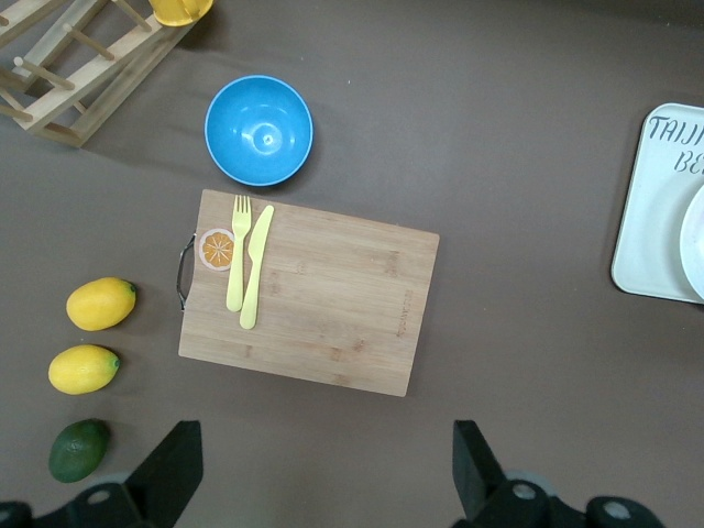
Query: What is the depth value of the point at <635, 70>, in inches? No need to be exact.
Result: approximately 23 in
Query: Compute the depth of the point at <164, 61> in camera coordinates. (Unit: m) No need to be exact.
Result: approximately 0.57 m
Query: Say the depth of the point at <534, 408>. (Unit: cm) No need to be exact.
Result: approximately 63 cm
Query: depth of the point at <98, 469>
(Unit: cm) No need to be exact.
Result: approximately 63 cm
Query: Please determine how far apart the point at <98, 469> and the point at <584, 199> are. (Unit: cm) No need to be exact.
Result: approximately 81 cm
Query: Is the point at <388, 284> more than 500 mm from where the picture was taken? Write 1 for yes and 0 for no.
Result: 1
